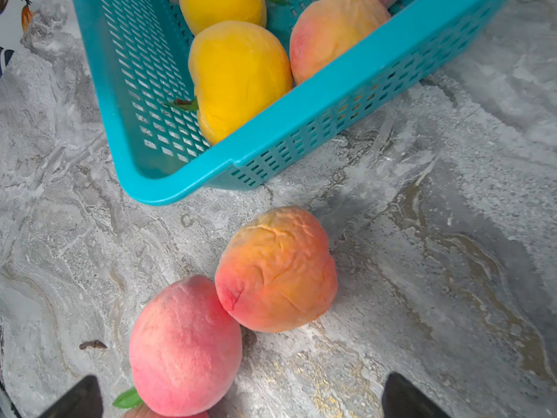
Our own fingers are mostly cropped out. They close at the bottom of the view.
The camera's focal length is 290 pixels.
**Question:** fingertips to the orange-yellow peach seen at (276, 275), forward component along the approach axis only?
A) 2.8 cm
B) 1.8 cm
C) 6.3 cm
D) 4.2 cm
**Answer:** C

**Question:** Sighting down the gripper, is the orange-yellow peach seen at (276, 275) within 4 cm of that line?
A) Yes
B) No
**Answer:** A

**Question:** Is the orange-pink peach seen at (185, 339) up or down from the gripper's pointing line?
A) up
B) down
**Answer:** B

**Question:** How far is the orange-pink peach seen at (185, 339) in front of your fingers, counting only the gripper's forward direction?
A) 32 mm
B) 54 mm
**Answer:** B

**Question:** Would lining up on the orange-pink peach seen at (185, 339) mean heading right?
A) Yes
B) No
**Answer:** B

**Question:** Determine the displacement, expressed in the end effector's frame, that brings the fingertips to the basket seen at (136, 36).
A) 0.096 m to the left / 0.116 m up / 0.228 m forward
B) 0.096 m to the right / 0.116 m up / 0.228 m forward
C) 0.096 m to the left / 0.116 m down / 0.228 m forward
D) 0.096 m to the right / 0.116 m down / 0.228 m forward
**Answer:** A

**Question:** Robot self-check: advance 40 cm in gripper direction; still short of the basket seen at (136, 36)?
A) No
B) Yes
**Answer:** A

